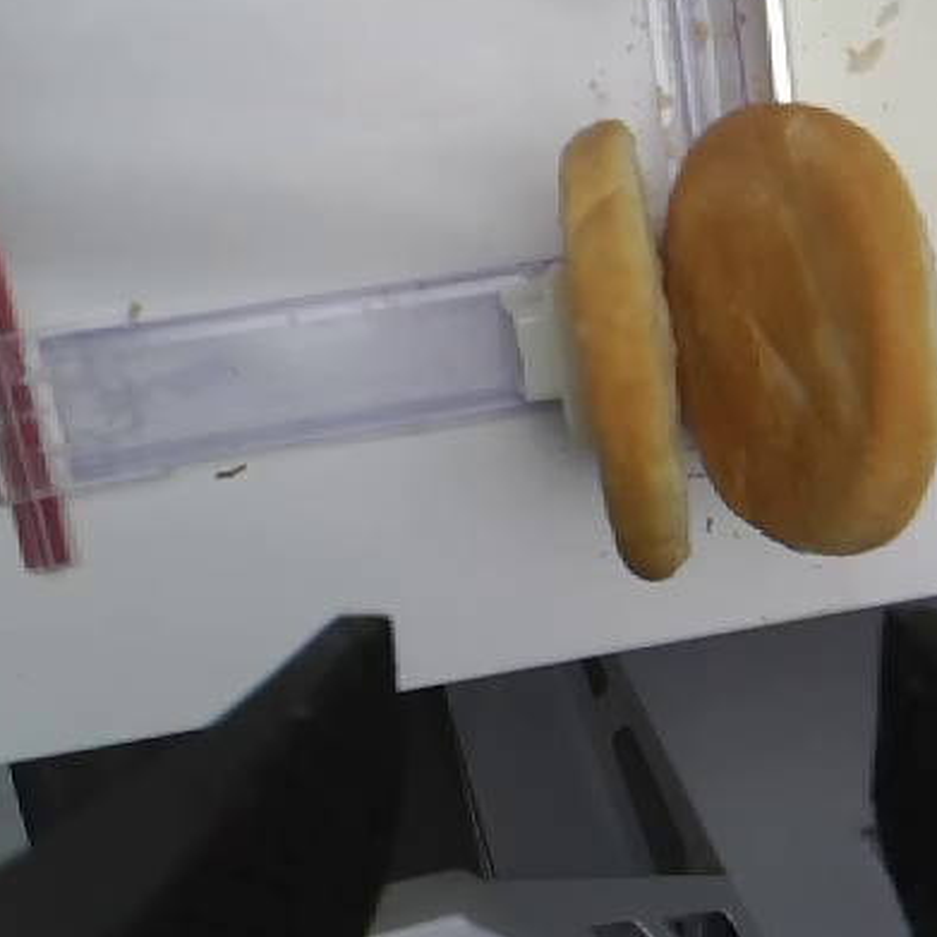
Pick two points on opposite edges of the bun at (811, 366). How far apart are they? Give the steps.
Physical size ≈ 8.6 cm
Edges: (778, 105), (835, 552)
Apparent size = √((835 - 778)² + (552 - 105)²) = 451 px
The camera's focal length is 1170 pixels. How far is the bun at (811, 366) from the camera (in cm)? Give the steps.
Distance = focal length · physical size / apparent size = 1170 · 8.6 / 451 = 22.3 cm
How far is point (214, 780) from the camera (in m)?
0.08
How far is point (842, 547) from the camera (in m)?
0.23
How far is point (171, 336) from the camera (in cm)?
27.6
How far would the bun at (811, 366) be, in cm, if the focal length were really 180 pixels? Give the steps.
Distance = focal length · physical size / apparent size = 180 · 8.6 / 451 = 3.4 cm
